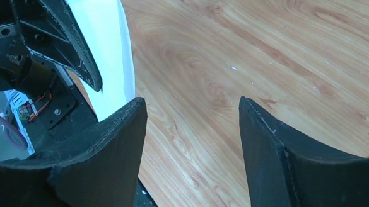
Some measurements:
[request] Does the ray from the fingers go within 3 centimetres of the upright white strip at pixel (107, 41)? Yes or no?
[reply] No.
[request] How far is the upright white strip at pixel (107, 41) from where the picture was taken? Measure in cm. Reply in plain English.
[reply] The distance between the lens and the upright white strip at pixel (107, 41) is 17.6 centimetres.
